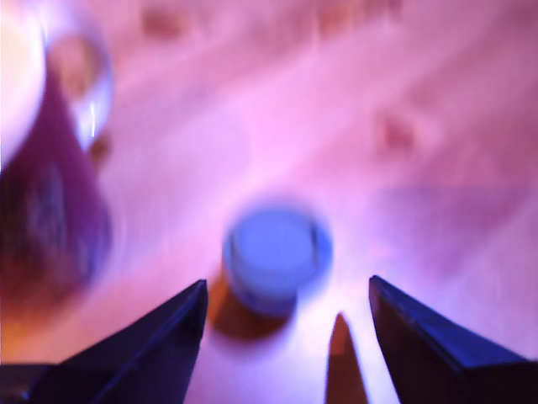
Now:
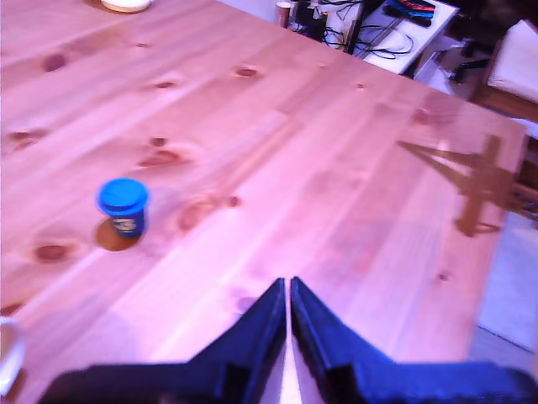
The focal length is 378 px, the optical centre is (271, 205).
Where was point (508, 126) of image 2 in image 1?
out of view
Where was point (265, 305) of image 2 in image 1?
on the gripper
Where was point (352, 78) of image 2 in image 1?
out of view
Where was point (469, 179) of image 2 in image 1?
out of view
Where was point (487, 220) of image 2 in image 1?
out of view
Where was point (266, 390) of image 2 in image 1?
on the gripper
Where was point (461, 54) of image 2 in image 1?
out of view
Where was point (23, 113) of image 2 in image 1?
out of view
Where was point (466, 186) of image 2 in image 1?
out of view
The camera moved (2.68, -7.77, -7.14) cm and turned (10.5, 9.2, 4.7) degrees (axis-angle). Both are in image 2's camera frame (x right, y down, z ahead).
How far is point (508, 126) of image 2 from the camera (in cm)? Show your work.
Match in image 1: out of view, so can't triangulate
Depth by eye ≈ 51.2 cm
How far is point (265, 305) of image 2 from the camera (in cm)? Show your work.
Match in image 1: it moves with the camera, so can't triangulate
Depth by eye ≈ 10.5 cm
